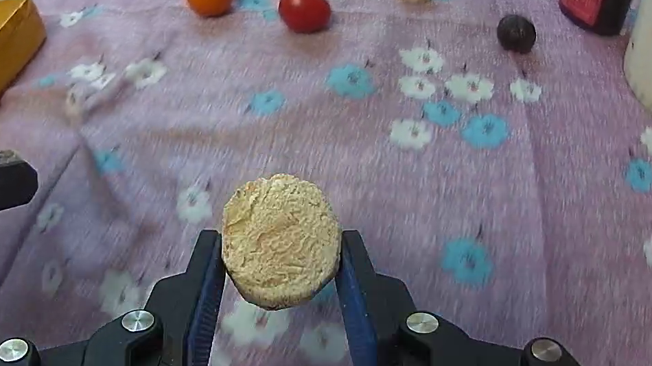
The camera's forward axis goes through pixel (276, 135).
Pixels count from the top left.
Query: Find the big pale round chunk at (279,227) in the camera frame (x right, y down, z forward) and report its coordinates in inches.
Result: (0.1, 1.0, 4.3)
